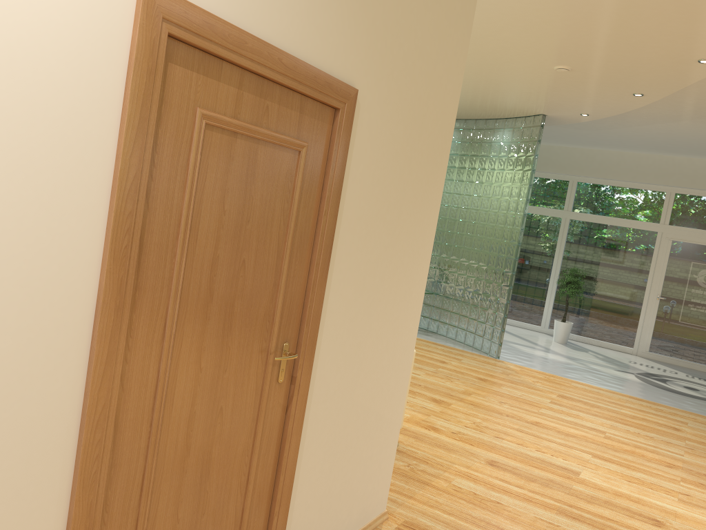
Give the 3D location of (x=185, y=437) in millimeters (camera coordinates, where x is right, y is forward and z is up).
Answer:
(-525, 1918, -542)

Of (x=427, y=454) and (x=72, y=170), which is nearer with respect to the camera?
(x=72, y=170)

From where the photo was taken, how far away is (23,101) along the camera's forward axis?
1.28m

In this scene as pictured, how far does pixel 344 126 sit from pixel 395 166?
509mm

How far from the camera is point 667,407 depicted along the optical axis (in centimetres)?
725

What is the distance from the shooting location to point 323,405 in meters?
2.61

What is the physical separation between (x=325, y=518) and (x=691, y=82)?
517 cm

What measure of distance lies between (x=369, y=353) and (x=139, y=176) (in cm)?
161

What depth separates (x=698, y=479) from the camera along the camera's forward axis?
4936mm

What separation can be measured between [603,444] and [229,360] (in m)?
4.49

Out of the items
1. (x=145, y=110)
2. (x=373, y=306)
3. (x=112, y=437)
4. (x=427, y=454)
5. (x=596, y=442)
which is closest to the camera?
(x=145, y=110)

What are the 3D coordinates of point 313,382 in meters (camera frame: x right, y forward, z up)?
(-0.16, 2.50, -0.48)

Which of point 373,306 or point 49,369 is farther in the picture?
point 373,306

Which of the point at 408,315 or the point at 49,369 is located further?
the point at 408,315

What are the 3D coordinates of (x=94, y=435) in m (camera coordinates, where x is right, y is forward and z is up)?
(-0.67, 1.58, -0.44)

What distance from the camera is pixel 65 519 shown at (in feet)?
5.16

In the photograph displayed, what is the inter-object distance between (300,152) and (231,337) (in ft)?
2.23

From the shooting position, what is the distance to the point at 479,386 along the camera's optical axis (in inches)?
265

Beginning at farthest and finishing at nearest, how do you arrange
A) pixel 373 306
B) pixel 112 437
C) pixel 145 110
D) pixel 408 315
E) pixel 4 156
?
pixel 408 315 > pixel 373 306 > pixel 112 437 > pixel 145 110 > pixel 4 156

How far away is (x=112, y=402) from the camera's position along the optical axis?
161cm

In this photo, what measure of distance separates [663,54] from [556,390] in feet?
12.6

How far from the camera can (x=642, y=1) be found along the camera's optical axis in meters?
4.06

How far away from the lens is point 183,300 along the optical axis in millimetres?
1799
